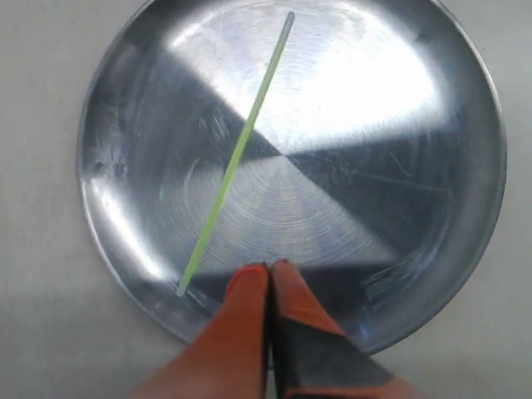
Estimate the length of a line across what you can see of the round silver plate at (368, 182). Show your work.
Actual size ≈ 26.5 cm
Edge pixels: (79, 175), (504, 175)
Size in pixels = 504 - 79 = 425 px
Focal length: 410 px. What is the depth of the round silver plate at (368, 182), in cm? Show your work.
Distance from the camera = focal length · actual size / size in pixels = 410 · 26.5 / 425 = 25.6 cm
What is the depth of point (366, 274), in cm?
26.2
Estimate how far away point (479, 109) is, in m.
0.249
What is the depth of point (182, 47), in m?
0.270
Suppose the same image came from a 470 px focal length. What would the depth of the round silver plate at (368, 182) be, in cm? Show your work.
Distance from the camera = focal length · actual size / size in pixels = 470 · 26.5 / 425 = 29.3 cm
